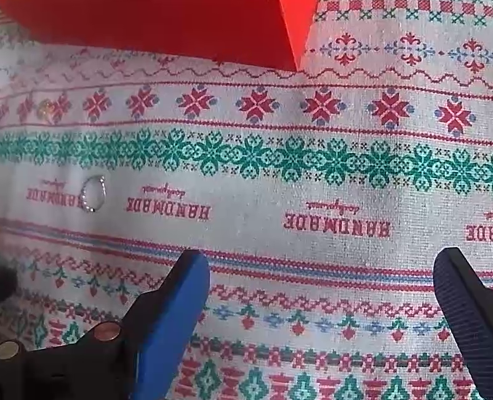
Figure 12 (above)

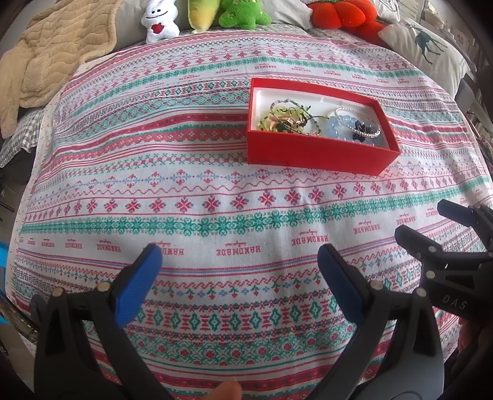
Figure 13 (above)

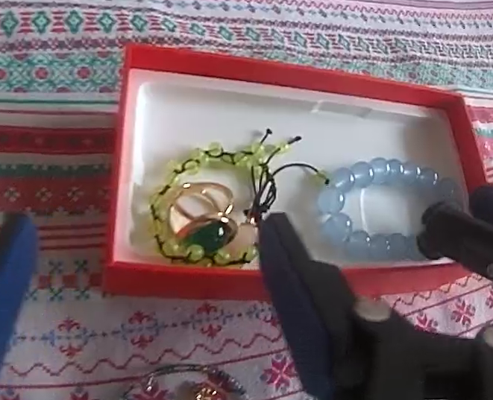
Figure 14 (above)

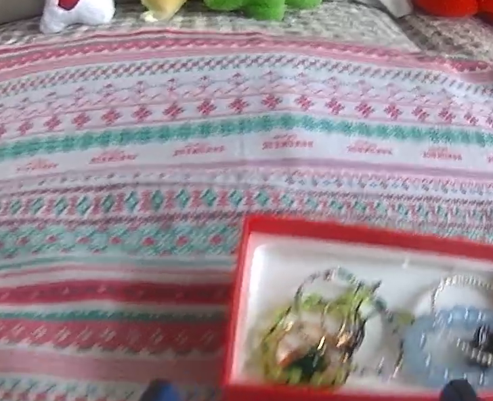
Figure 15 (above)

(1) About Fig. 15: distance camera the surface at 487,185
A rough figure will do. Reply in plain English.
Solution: 0.34 m, roughly.
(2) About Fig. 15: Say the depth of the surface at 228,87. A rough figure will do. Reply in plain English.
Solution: Estimated at 0.38 m.
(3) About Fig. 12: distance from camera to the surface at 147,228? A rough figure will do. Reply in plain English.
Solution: Its depth is about 0.16 m.
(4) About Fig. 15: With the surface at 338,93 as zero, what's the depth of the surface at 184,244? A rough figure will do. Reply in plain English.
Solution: -0.11 m.
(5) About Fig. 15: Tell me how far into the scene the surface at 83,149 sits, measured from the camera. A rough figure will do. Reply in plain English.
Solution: Depth: 0.34 m.
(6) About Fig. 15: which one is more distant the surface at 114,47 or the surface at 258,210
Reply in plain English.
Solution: Probably the surface at 114,47.
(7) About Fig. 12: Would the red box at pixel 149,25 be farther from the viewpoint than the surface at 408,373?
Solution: Yes.
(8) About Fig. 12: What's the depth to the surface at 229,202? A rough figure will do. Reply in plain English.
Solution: 0.16 m from the camera.
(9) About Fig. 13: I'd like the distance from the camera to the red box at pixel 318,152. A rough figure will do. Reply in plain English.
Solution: About 0.18 m.
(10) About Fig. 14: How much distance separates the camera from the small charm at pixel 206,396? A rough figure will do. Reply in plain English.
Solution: 0.18 m or so.
